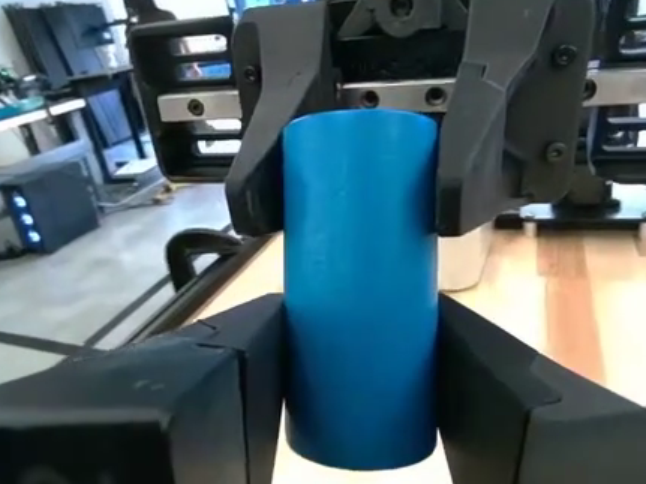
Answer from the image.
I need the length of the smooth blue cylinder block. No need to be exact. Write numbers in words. six centimetres
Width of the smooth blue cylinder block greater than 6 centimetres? nope
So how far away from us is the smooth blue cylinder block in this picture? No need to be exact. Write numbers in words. nine centimetres
